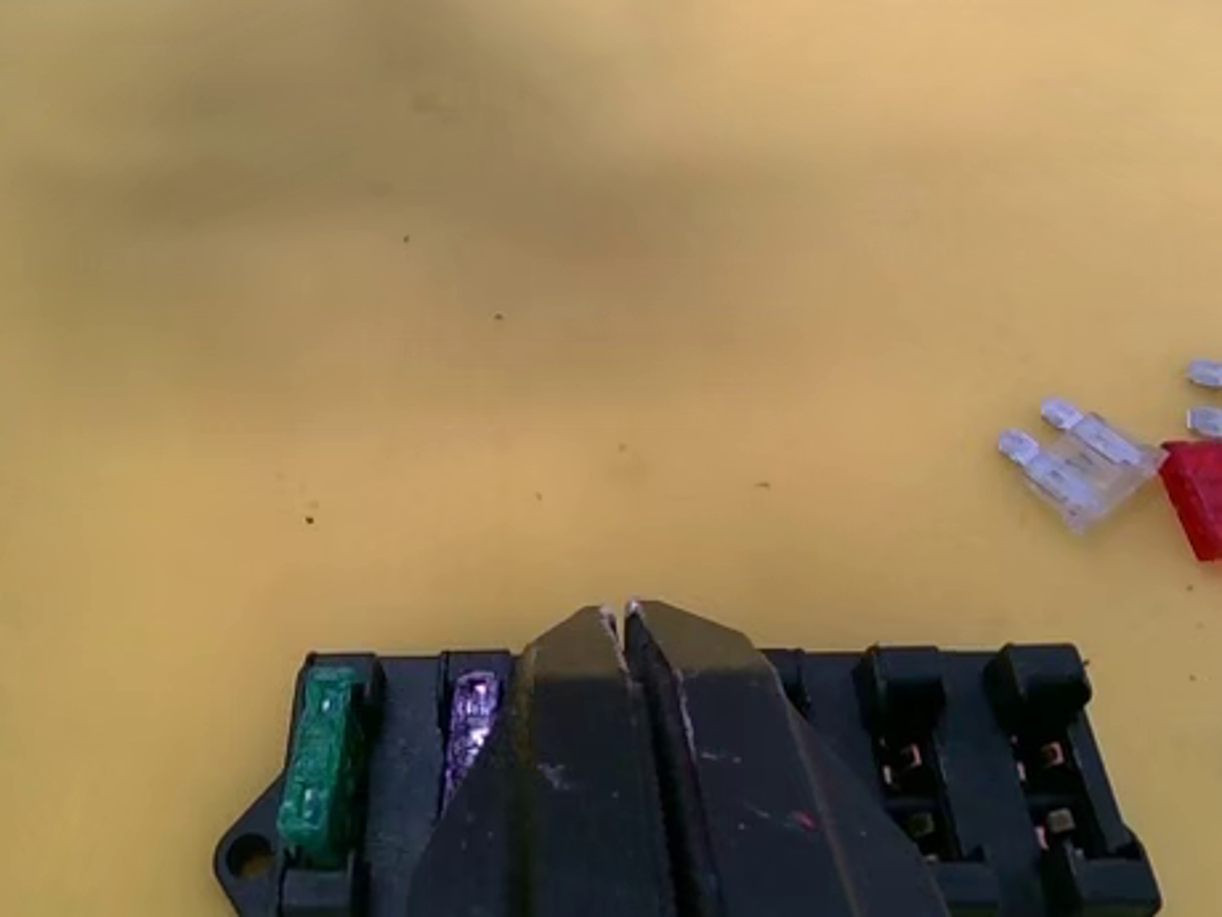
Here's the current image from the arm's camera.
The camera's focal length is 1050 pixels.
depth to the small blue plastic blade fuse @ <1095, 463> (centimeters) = 17
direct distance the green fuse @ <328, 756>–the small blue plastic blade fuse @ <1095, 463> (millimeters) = 129
